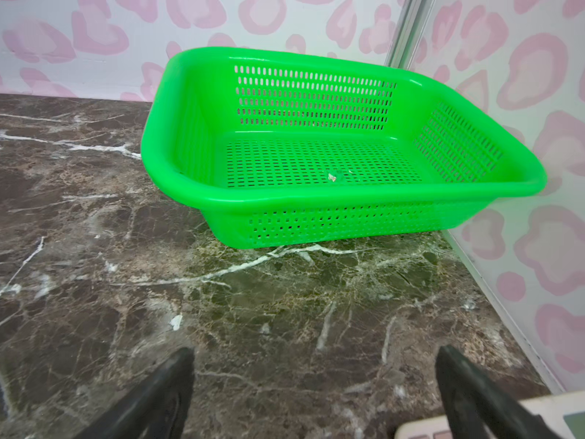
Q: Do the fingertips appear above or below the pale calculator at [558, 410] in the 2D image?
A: above
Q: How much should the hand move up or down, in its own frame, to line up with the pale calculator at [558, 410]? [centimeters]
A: down: 9.5 centimeters
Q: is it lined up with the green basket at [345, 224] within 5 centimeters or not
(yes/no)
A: yes
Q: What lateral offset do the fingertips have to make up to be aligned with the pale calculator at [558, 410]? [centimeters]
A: right: 16.6 centimeters
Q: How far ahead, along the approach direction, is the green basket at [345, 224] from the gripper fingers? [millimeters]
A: 140 millimeters
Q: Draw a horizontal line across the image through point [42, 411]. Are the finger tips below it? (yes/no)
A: no
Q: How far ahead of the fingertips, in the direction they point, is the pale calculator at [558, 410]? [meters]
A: 0.031 meters
